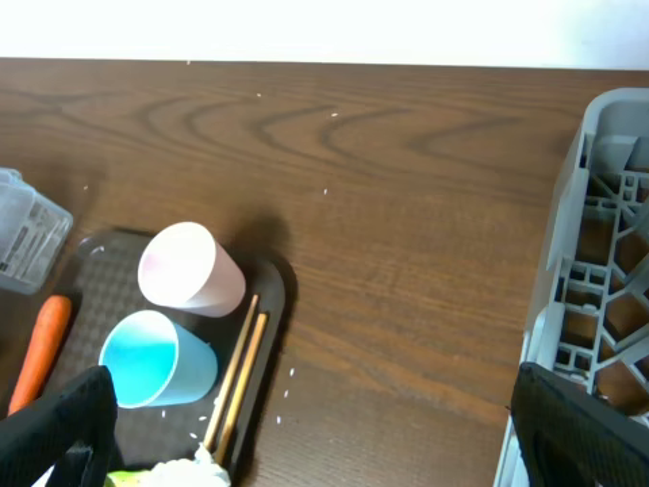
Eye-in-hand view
**Question:** Is the light-blue cup seen at (x=157, y=357) still farther away than 30 cm along the line the tool tip is pointing?
**Answer:** no

**Question:** Along the gripper's pointing direction, would the pink cup seen at (x=191, y=276) lie beyond a 60 cm advance?
**Answer:** no

**Question:** Operator question: is the pink cup seen at (x=191, y=276) on the right of the gripper?
**Answer:** no

**Question:** Sideways distance, fingertips to the light-blue cup seen at (x=157, y=357)?
**Answer:** left: 14.8 cm

